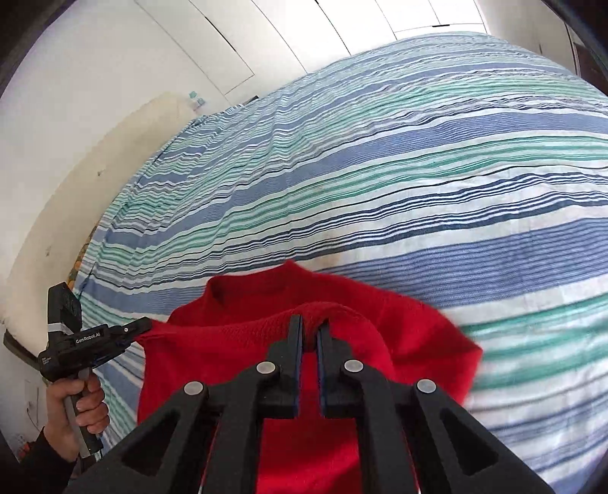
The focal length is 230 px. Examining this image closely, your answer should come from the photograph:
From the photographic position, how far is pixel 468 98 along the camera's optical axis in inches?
9.12

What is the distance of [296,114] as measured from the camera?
560mm

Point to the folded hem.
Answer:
(326, 310)

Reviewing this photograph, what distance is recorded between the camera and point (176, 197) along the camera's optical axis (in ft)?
2.272

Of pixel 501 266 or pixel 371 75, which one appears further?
pixel 371 75

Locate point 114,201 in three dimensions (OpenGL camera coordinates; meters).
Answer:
(-0.820, 0.255, -0.734)

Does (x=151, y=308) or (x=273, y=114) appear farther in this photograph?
(x=273, y=114)

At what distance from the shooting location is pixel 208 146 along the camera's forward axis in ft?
2.966

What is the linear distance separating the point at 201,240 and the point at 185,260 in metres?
0.051

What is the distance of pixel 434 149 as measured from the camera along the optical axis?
0.718ft

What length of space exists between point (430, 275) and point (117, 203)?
3.534ft

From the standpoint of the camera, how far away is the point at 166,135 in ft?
3.304

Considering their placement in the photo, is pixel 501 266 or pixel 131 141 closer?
pixel 501 266

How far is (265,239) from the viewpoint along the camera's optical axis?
11.64 inches

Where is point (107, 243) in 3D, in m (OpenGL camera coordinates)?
(-0.708, 0.063, -0.618)

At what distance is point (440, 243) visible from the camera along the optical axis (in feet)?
0.542

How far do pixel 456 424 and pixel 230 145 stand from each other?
0.880 m

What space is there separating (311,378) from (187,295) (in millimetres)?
275
